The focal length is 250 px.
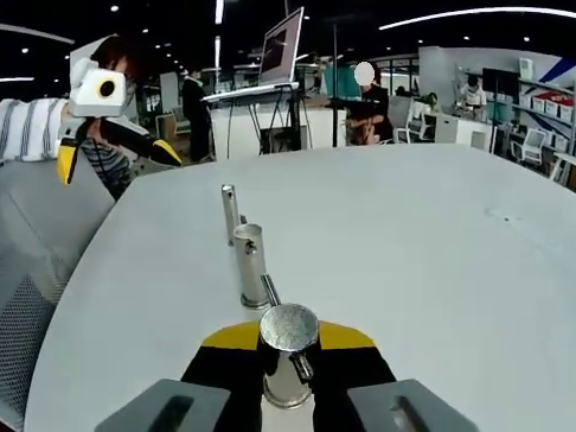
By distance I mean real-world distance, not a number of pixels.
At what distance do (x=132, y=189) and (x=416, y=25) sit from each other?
583.3cm

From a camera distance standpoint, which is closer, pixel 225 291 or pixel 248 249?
pixel 248 249

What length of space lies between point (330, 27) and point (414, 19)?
3.25 m

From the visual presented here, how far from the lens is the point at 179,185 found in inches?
17.36

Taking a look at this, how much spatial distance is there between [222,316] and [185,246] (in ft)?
0.38

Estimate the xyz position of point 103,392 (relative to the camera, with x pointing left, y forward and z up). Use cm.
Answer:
(11.9, 9.9, -11.7)

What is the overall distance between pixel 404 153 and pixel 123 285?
0.68 metres

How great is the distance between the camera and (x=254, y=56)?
4.31 metres

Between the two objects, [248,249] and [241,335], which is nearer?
[241,335]

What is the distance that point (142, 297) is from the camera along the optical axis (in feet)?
0.61

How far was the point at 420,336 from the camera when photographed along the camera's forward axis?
146mm

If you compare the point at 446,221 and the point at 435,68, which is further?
the point at 435,68

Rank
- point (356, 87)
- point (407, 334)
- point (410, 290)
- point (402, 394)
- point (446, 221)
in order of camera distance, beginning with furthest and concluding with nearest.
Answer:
1. point (356, 87)
2. point (446, 221)
3. point (410, 290)
4. point (407, 334)
5. point (402, 394)

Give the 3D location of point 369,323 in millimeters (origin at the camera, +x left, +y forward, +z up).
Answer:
(-59, 164, -78)

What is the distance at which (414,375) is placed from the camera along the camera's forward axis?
0.12 m

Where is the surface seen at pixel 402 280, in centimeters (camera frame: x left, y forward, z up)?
(-10.1, 20.1, -5.7)

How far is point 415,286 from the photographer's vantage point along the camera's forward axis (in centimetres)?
19.2

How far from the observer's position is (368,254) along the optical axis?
0.24 meters

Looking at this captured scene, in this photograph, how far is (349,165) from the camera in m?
0.52

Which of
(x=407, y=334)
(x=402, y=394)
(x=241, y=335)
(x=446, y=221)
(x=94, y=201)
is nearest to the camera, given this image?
(x=402, y=394)

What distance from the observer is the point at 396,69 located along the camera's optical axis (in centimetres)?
475.8

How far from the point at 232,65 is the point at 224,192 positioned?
5.21 m

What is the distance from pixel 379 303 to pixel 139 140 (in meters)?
0.30
